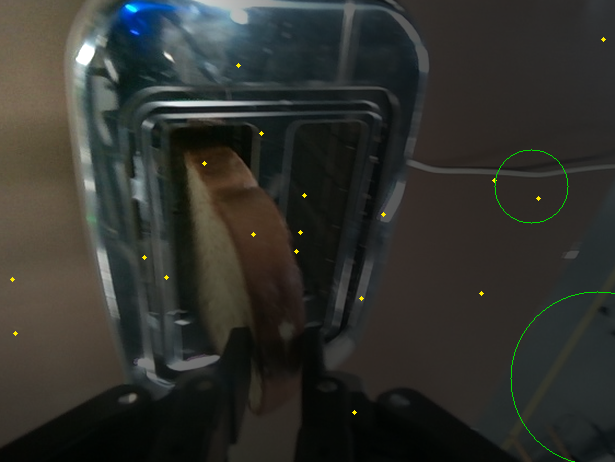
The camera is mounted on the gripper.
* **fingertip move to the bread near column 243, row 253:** left: 1 cm, up: 4 cm, back: 1 cm
